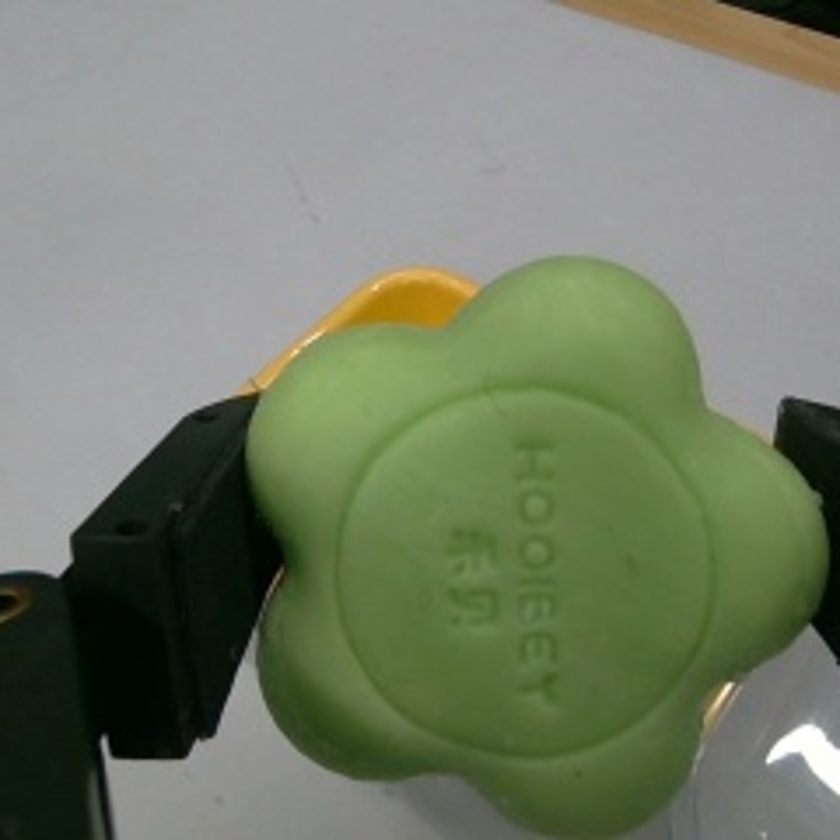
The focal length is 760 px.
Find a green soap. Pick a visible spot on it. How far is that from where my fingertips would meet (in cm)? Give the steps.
Where the fingertips would meet: pixel (517, 464), depth ≈ 11.2 cm
Green soap: pixel (554, 544), depth ≈ 7.1 cm
Forward = object depth − fingertip depth = 7.1 − 11.2 = -4.1 cm
Right of the fingertips ≈ 0.0 cm
Down from the fingertips ≈ 0.5 cm
Distance = √(forward² + right² + down²) = √((-4.1)² + 0.0² + 0.5²) = 4.1 cm
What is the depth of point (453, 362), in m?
0.07
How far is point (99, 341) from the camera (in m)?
0.25
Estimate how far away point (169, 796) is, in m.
0.17
